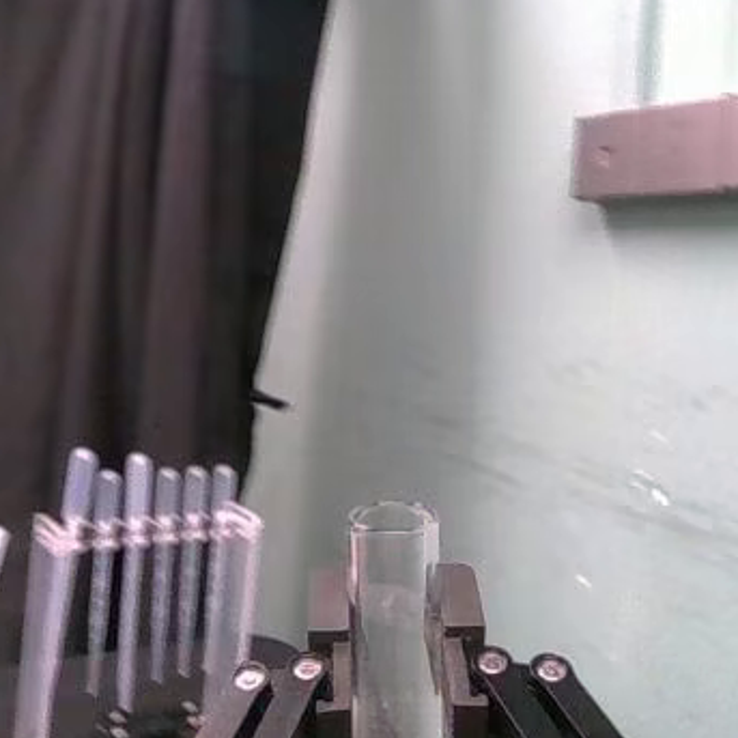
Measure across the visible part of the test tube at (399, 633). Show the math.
Real span ≈ 1.3 cm
Opposite edges: (354, 634), (425, 633)
Span in pixels = √((425 - 354)² + (634 - 633)²) = 71 px
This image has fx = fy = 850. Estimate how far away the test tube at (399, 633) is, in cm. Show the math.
Depth = focal length · real span / span in pixels = 850 · 1.3 / 71 = 15.6 cm
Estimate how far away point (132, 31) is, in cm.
107.7
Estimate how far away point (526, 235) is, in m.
1.02
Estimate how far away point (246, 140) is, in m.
1.04
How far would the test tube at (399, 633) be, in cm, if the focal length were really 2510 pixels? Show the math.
Depth = focal length · real span / span in pixels = 2510 · 1.3 / 71 = 46.0 cm
